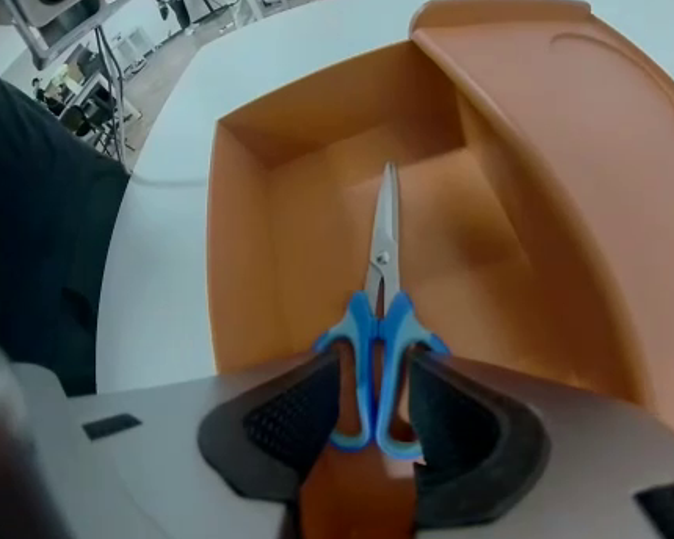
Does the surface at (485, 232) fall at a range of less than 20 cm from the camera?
Yes
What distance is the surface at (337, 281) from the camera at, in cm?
13 cm
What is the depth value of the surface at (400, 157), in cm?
13 cm
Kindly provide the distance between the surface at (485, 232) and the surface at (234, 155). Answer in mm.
144 mm
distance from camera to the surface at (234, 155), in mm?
122 mm
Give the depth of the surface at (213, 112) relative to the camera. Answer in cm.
22 cm
